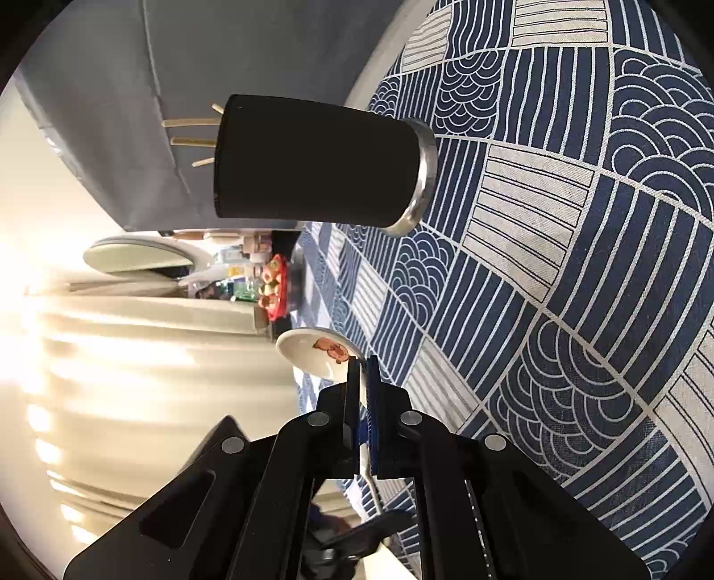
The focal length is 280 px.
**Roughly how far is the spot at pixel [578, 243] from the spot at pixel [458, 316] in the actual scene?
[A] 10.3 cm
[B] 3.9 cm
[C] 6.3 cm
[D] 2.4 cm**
A

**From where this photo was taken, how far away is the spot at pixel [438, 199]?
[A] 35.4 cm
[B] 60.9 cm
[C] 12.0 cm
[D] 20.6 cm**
D

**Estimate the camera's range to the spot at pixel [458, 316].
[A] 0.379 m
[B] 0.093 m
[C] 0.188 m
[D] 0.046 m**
C

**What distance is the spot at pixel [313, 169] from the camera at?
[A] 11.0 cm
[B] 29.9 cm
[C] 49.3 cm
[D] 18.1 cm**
D

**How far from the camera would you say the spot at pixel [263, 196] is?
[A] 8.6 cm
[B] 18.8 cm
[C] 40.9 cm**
B

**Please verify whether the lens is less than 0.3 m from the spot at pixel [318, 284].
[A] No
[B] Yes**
A

